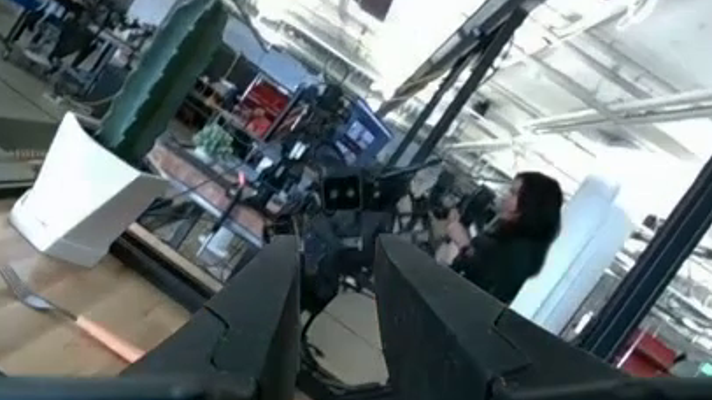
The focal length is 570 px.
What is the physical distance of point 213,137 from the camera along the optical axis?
2157 mm

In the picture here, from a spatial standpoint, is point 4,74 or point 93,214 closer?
point 93,214

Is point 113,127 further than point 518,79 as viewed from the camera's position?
No

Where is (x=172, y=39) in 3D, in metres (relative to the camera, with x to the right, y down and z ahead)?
(-0.212, -0.185, 0.627)

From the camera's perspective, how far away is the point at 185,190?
1815 mm

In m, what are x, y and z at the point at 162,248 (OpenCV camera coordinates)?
(-0.295, 0.073, 0.841)

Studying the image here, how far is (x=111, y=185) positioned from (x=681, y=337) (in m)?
4.97

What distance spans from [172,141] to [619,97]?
3570 millimetres

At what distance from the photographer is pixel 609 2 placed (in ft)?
10.58

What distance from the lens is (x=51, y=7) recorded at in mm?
4755

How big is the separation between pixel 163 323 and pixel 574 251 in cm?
404.5

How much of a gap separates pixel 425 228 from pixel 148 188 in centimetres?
32.4

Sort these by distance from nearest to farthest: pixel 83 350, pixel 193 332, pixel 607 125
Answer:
pixel 193 332 → pixel 83 350 → pixel 607 125

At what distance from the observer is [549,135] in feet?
16.14

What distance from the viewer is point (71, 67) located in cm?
477.4

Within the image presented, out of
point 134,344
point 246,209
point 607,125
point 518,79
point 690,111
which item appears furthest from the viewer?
point 518,79

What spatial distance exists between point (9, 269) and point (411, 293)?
57.2 cm

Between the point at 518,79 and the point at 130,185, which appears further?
the point at 518,79

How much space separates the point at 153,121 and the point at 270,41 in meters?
4.46

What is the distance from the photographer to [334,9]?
4.80 m

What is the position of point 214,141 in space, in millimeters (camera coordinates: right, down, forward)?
(-548, -227, 2145)

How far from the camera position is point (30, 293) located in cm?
52.1

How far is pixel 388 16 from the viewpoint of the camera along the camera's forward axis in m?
4.72
